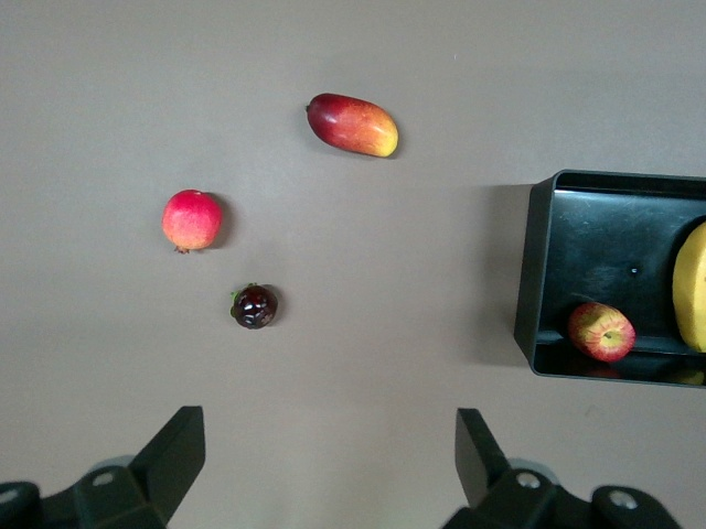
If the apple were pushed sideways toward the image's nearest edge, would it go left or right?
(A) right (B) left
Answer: A
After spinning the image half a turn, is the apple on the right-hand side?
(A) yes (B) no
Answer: B
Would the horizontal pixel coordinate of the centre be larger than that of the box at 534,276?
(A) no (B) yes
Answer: A
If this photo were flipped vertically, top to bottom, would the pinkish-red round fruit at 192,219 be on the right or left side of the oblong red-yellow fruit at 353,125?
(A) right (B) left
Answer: B
